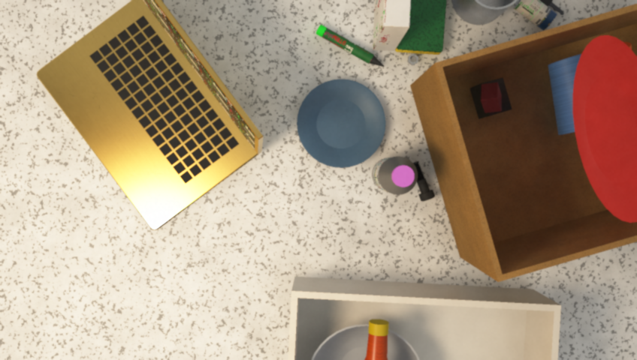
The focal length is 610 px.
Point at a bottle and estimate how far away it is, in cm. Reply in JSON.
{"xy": [395, 175], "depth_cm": 84.0}
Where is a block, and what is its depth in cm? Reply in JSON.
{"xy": [490, 97], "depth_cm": 92.3}
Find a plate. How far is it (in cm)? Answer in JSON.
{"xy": [608, 123], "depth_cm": 80.5}
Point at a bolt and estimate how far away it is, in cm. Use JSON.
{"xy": [423, 184], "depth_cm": 100.1}
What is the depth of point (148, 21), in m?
1.004
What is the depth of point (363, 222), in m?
1.022
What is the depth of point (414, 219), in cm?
102.2
